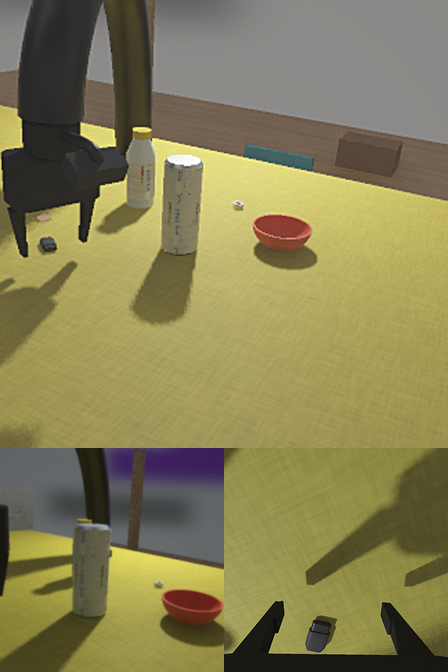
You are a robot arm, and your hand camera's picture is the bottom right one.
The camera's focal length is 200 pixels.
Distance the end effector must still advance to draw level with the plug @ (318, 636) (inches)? 0.6
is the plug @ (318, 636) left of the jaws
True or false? true
